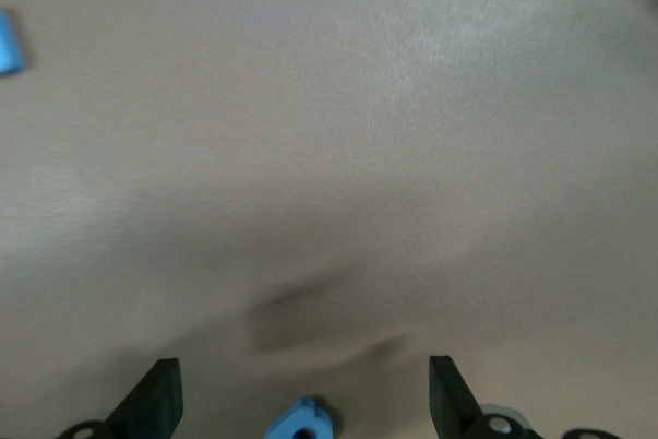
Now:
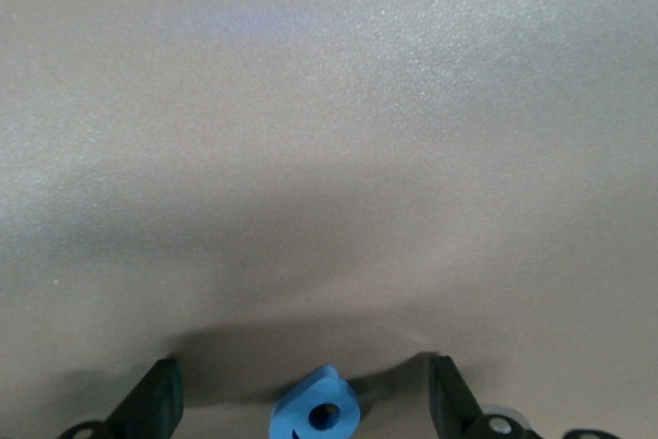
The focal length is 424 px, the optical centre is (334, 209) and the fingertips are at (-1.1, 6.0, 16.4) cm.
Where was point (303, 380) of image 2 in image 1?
[287, 409]
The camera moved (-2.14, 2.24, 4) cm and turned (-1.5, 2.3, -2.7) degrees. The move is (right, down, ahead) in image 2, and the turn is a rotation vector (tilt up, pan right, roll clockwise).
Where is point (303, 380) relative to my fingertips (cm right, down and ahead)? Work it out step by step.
In image 1: (287, 409)
Lens distortion: small
Corrected for the turn = (287, 409) rotated by (1.5, -2.3, 2.7) degrees = (261, 394)
Shift in x = 261 - 303 = -42 px
Pixels from centre = 261 - 334 = -73 px
Depth = (focal length * move right - pixels from centre * move ahead) / shift = (424 * (-2.14) - (-73) * 4) / (-42) = (-907.36 - (-292)) / (-42) = -615.36 / (-42) = 14.7 cm
Right of the camera = (x - centre x) * depth / focal length = (303 - 334) * 14.7 / 424 = -1.1 cm
Down from the camera = (y - centre y) * depth / focal length = (380 - 209) * 14.7 / 424 = 5.9 cm
Offset = (right, down, depth) - fingertips = (-1.1, 5.9, 14.7) - (-1.1, 6.0, 16.4) = (0.0, -0.1, -1.7) cm
Is that point where the fingertips would close? yes
